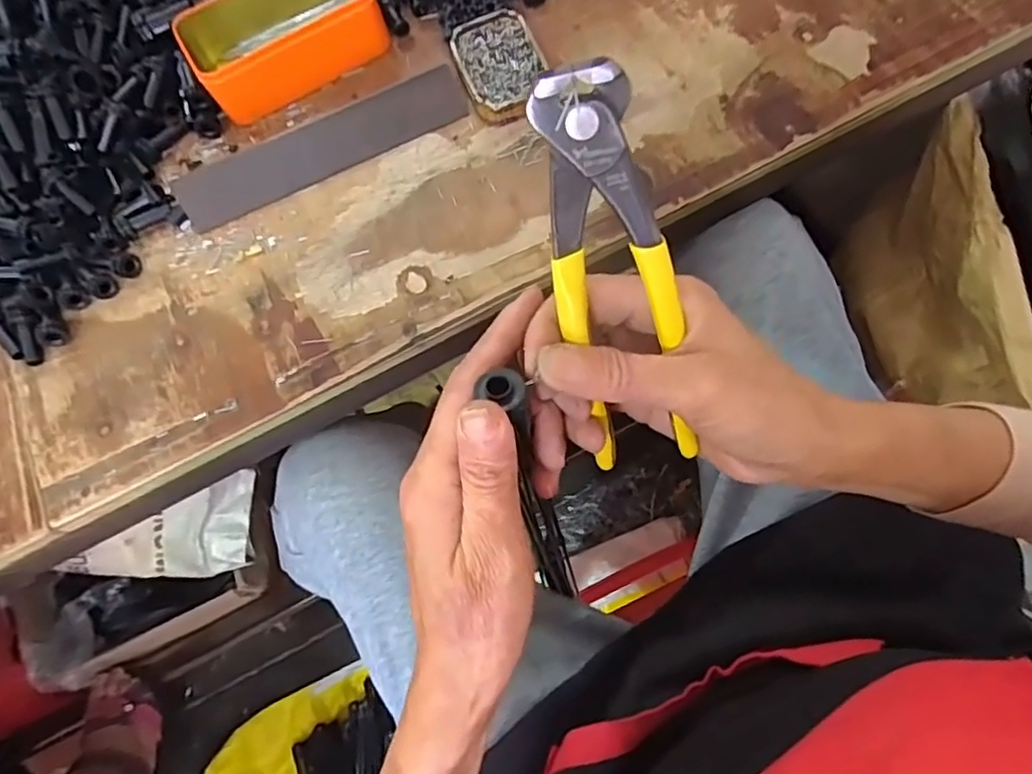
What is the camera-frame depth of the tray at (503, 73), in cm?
47.4
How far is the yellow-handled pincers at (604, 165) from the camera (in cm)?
23.1
